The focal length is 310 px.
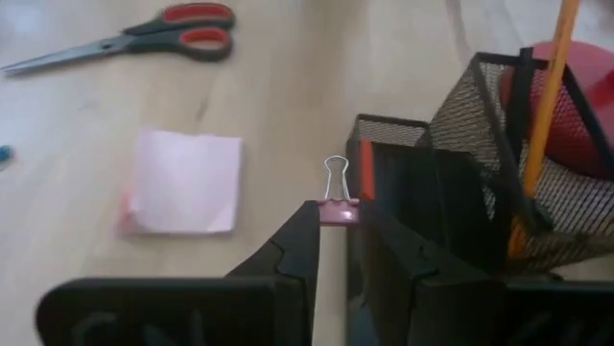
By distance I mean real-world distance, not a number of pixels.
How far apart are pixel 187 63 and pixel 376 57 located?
0.180 metres

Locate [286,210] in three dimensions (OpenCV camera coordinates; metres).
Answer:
(-0.014, 0.027, 0.217)

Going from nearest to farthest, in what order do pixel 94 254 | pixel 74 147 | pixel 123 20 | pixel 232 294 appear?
1. pixel 232 294
2. pixel 94 254
3. pixel 74 147
4. pixel 123 20

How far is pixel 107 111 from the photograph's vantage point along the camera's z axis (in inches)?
9.51

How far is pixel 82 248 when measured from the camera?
19.0 centimetres

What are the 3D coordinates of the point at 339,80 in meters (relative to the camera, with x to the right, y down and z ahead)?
(0.030, -0.085, 0.286)

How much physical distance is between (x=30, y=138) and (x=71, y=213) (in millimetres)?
74

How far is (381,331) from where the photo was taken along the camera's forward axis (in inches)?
3.17

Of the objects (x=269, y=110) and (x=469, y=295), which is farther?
(x=269, y=110)

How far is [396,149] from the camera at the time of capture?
0.790ft

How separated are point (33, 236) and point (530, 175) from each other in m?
0.300

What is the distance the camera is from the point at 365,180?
0.211 meters

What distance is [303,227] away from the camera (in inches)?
3.34

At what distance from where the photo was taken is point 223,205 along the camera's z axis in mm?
207

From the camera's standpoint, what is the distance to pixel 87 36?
279mm

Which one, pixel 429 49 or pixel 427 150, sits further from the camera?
pixel 429 49

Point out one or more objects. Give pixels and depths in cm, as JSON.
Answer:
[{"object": "small pink binder clip", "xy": [338, 211], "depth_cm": 10.5}]
